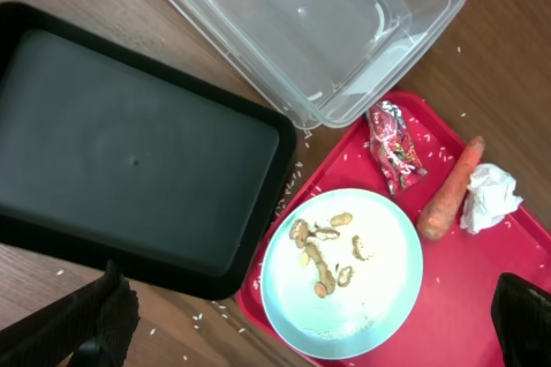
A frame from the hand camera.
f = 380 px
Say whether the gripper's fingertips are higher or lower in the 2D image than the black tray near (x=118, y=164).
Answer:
lower
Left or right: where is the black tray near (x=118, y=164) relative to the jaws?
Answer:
left
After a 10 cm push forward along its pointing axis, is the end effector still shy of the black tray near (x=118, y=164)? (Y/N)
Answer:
Y
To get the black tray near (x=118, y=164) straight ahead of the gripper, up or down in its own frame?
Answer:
down
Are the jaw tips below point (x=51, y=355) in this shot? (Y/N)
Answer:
N
